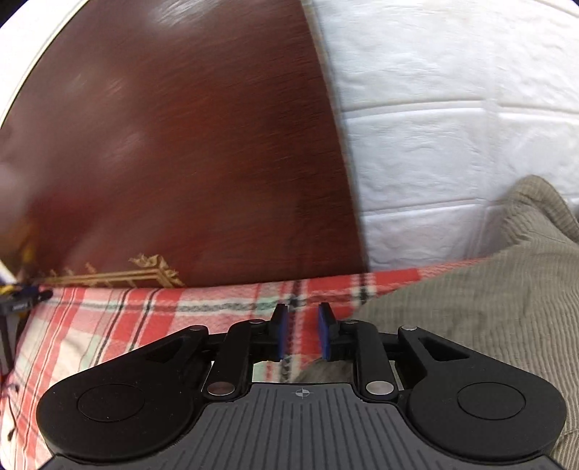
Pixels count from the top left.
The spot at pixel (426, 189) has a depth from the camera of 6.6 in.
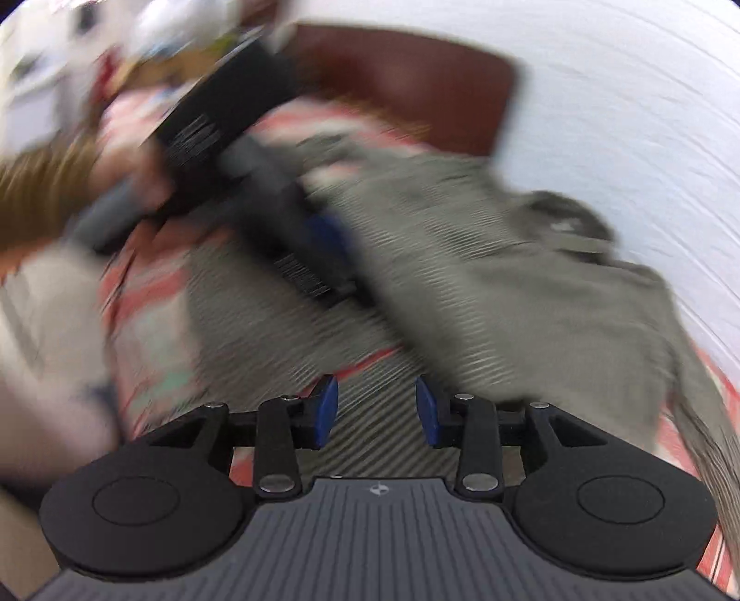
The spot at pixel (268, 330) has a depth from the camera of 10.1 in.
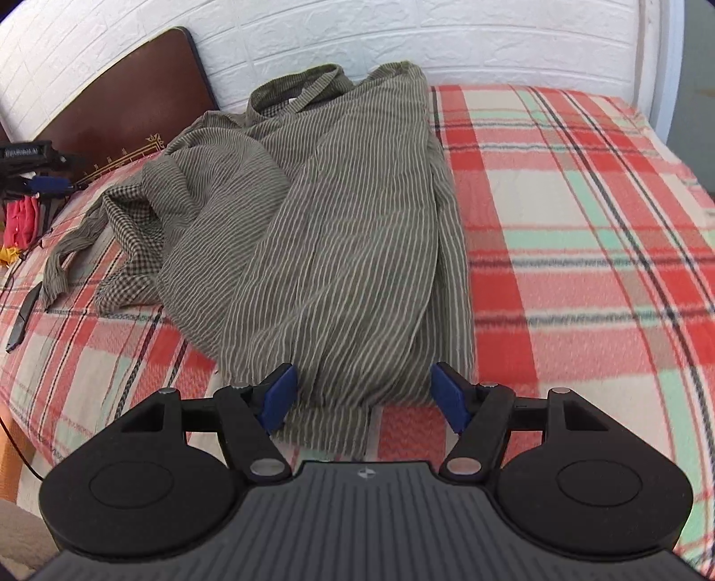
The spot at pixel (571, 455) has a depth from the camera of 2.1 in.
